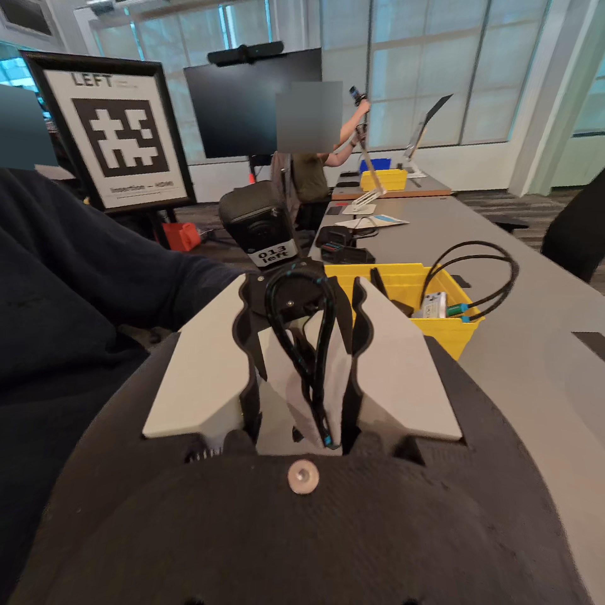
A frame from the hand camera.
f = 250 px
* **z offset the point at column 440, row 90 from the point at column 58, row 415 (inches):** 144.0
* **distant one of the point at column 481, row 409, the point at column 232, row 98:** point at column 232, row 98
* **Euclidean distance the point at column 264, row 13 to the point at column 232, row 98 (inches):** 70.4
